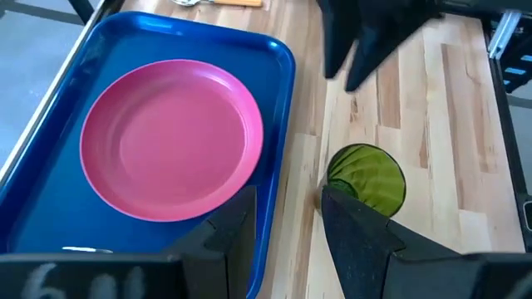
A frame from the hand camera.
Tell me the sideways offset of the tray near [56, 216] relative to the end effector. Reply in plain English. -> 0.300 m to the left, roughly.
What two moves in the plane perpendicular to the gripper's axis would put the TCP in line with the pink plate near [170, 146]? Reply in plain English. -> It's 0.157 m to the left and 0.075 m down.
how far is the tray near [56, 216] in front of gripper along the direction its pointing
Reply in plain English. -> It's 0.213 m.
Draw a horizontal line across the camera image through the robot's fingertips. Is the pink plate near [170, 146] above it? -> Yes.
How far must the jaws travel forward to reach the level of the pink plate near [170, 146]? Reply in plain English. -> Approximately 0.285 m.
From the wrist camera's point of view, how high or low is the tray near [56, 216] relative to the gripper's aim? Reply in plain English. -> A correction of 0.151 m down.
